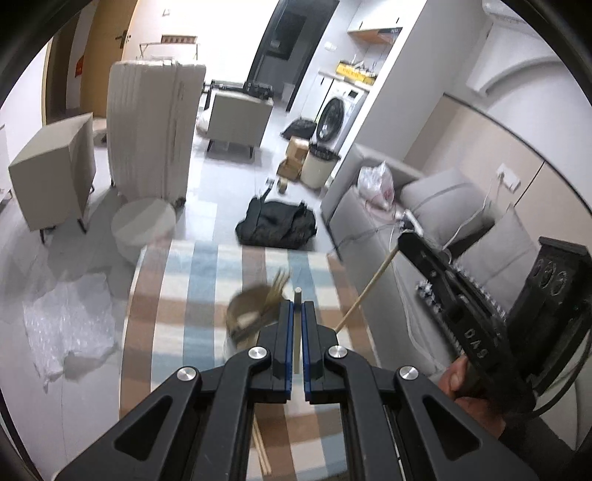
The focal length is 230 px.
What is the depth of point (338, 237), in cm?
121.1
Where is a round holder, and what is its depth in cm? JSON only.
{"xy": [252, 315], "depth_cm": 33.1}
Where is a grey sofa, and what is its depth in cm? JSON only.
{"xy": [463, 222], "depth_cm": 89.6}
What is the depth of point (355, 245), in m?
1.054
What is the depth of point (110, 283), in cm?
67.4
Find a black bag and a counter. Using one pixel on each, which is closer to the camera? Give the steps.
Black bag: pixel (278, 226), depth ≈ 111.6 cm
Counter: pixel (178, 296), depth ≈ 44.2 cm
Compare the depths: 44.2 < 111.6
Closer to the camera: counter
